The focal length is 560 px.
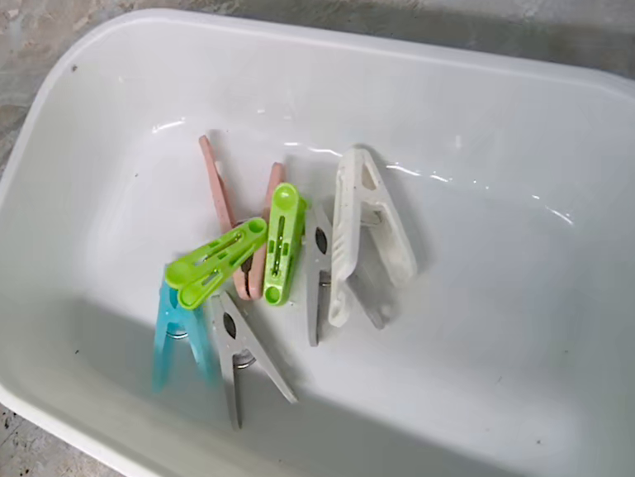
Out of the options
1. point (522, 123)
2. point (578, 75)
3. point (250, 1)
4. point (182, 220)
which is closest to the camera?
point (578, 75)

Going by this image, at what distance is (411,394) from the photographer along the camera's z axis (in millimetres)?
239

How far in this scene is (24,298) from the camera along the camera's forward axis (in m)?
0.231

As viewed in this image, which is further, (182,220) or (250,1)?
(250,1)

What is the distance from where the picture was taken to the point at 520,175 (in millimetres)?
249

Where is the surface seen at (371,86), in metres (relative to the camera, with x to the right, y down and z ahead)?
(0.017, -0.052, 0.231)

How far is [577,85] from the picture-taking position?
0.203m

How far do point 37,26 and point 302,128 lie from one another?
18.3 cm

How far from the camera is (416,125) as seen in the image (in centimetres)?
24.3

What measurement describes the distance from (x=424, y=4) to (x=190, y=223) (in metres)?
0.144

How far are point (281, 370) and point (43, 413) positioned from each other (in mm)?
104

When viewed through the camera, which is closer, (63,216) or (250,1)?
(63,216)

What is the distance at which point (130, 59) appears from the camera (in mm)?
249

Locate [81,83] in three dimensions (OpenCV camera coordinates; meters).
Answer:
(-0.104, -0.065, 0.237)

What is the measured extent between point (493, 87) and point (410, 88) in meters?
0.027

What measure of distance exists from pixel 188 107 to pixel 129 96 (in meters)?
0.031

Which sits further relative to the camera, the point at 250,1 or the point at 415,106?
the point at 250,1

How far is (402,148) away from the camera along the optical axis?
0.848 ft

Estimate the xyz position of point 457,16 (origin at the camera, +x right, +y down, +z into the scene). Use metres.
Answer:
(0.058, -0.092, 0.292)

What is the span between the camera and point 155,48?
0.813ft

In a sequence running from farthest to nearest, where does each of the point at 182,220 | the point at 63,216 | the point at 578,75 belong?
the point at 182,220 > the point at 63,216 > the point at 578,75

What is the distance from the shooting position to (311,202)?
264mm

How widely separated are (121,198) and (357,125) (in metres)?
0.119
